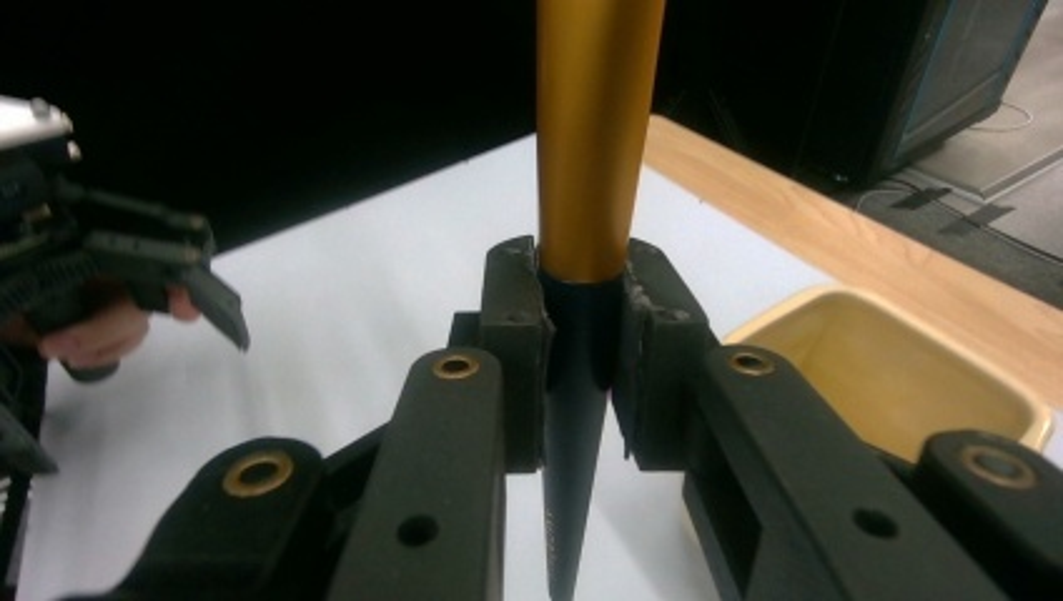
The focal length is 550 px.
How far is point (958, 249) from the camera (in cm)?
134.4
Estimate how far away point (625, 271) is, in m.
0.10
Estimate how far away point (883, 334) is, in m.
0.20
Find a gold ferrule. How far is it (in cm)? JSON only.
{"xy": [600, 33], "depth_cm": 6.9}
